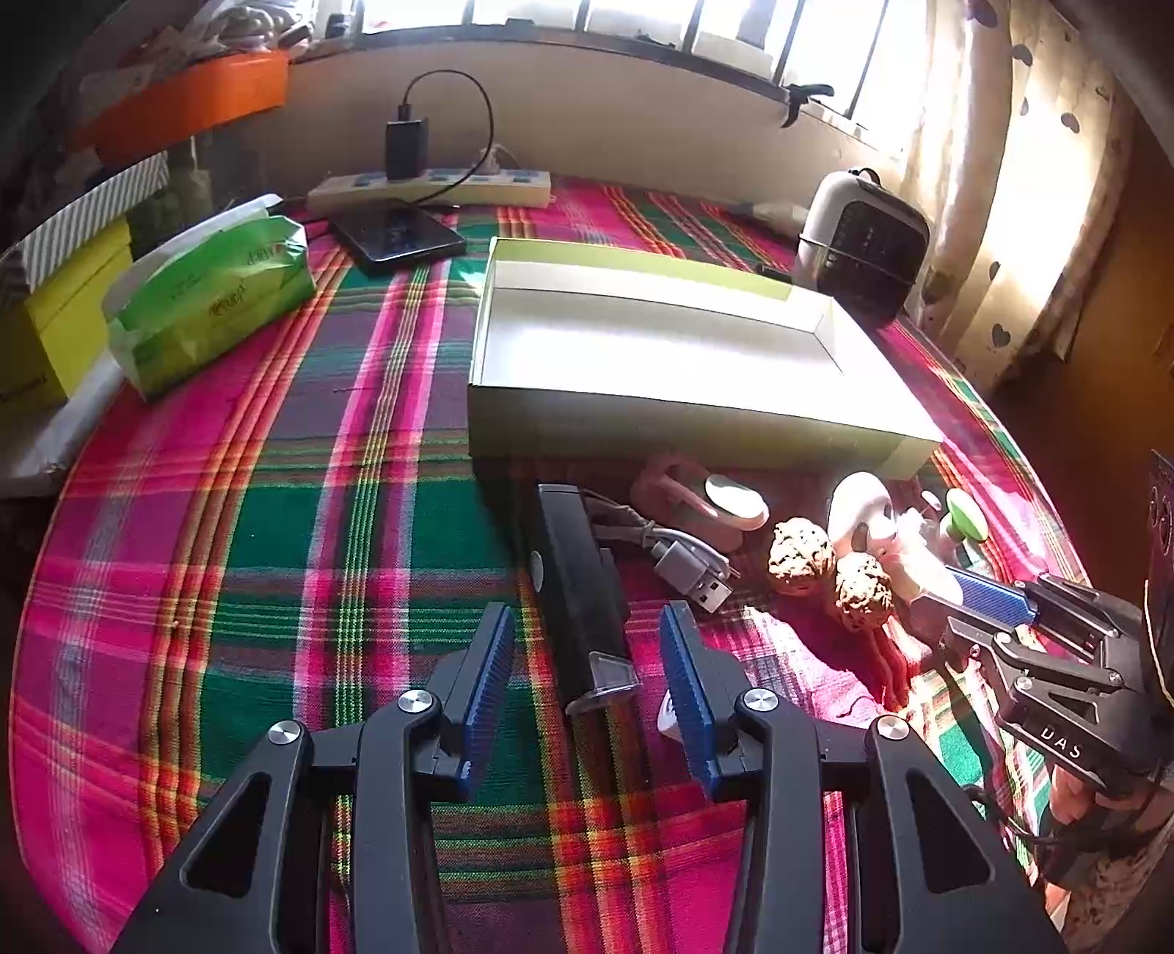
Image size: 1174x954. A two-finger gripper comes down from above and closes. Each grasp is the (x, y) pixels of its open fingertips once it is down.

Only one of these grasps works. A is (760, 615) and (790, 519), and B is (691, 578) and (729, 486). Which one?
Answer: A

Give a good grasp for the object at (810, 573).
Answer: [[839, 675], [845, 546]]

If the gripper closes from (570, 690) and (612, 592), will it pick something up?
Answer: No

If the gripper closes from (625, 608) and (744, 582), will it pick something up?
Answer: No

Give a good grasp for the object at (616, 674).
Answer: [[502, 616], [643, 595]]

